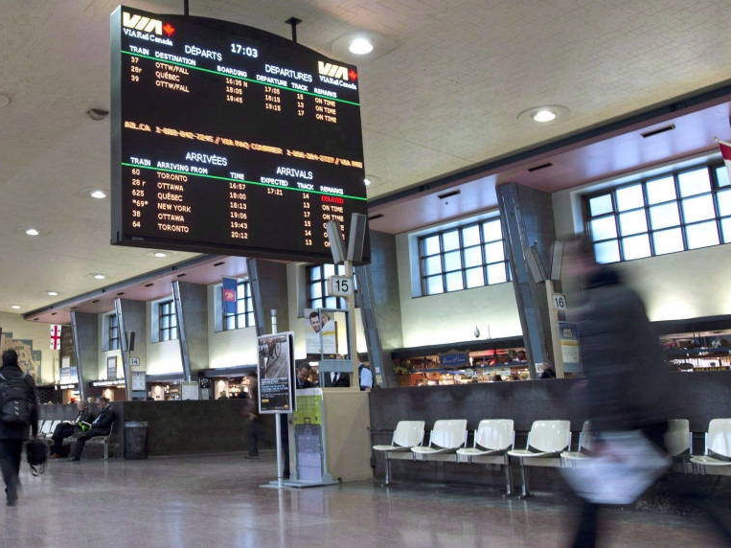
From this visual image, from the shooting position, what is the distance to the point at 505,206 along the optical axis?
15.5 m

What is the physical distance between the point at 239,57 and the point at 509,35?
346 cm

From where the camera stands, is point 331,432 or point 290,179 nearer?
point 290,179

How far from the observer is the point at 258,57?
718cm

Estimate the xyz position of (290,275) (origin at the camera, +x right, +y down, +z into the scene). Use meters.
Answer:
(-2.32, 0.05, 22.74)

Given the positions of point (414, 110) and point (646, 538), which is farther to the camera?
point (414, 110)

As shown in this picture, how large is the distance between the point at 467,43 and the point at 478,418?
445 centimetres

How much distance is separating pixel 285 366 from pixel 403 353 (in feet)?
33.7

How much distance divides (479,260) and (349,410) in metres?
9.77

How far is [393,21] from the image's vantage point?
817 centimetres

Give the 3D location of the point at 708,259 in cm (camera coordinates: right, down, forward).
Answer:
(669, -29, 1443)

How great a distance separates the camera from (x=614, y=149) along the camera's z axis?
13.6m

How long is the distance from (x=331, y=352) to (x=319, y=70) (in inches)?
139

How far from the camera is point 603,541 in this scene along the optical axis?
9.84 feet

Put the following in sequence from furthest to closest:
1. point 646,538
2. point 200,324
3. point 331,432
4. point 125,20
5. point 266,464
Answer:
point 200,324, point 266,464, point 331,432, point 125,20, point 646,538

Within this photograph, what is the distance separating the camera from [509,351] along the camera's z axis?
17689 mm

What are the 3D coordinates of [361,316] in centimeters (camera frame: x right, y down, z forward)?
(-10, 114, 1953)

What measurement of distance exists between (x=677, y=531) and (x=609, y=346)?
10.0 ft

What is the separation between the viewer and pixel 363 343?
2080 cm

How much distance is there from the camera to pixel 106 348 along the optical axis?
31462 mm

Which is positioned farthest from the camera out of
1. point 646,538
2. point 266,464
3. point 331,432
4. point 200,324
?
point 200,324

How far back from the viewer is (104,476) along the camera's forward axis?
11281 mm
